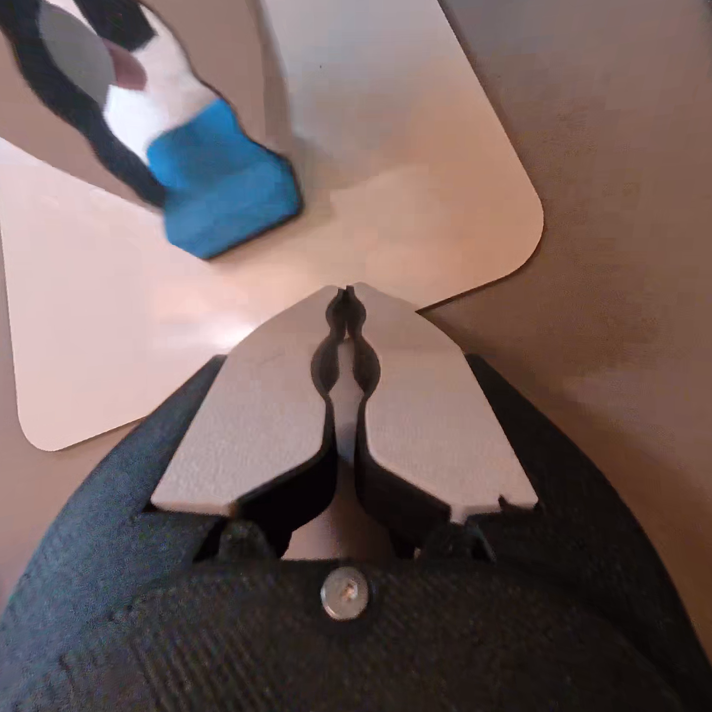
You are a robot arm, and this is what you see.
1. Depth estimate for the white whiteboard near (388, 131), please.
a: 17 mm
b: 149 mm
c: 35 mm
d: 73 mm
b
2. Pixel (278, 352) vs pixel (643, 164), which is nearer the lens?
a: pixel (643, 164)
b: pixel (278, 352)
b
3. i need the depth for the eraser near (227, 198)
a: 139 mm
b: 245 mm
a
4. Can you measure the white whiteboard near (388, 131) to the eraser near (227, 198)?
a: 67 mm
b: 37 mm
a
